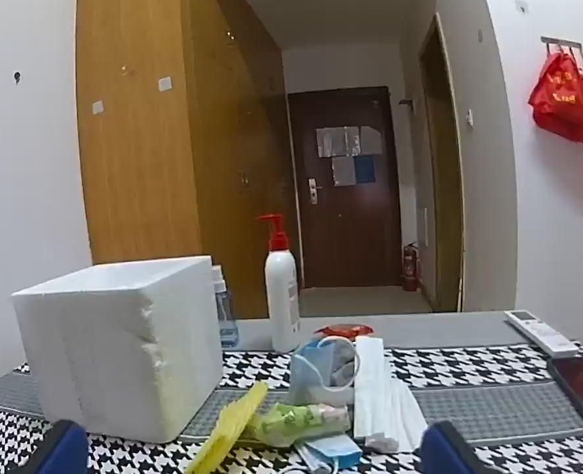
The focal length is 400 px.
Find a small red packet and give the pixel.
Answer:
(344, 329)

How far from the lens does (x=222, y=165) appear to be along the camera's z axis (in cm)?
202.0

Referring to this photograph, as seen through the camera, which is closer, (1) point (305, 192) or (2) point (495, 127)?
(2) point (495, 127)

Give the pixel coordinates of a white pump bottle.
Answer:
(283, 297)

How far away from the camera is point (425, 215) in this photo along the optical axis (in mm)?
3380

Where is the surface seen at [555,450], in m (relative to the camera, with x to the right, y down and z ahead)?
(0.250, 0.177, 0.269)

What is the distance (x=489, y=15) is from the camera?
1280mm

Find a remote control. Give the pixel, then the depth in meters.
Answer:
[540,335], 0.499 meters

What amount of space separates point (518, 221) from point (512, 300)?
1.018 feet

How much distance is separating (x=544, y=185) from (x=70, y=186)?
1991mm

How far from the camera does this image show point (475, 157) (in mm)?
1829

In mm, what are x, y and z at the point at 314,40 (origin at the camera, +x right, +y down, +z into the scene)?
(273, -2054, 3803)

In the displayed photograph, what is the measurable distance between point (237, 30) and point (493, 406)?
8.735 feet

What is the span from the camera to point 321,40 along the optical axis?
382.6 cm

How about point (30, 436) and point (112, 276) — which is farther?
point (112, 276)

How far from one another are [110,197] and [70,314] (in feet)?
5.090

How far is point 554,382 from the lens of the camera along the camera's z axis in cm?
39.1

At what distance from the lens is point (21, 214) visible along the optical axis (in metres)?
1.334

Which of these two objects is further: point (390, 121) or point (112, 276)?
point (390, 121)

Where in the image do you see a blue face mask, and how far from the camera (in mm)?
[328,452], 295 mm

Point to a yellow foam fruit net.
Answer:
(224, 431)

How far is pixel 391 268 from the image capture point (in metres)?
4.067

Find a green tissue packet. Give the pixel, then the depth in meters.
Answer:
(286, 422), 0.317 meters
